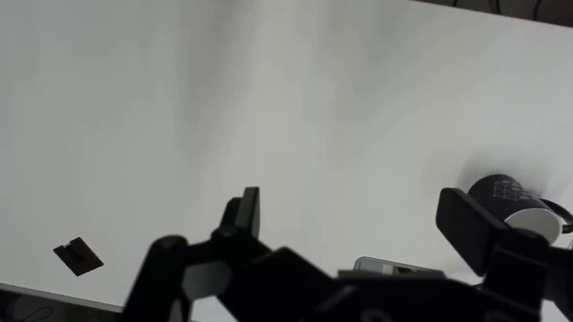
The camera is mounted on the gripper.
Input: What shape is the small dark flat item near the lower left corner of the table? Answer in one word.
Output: Rectangular
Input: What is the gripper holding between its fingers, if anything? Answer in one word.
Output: Nothing
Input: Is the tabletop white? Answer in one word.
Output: Yes
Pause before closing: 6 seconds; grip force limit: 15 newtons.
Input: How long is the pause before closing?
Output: The pause before closing is 6 seconds.
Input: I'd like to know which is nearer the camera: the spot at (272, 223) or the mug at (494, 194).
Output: The mug at (494, 194).
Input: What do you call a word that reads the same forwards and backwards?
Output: A word that reads the same in both directions is called a palindrome.
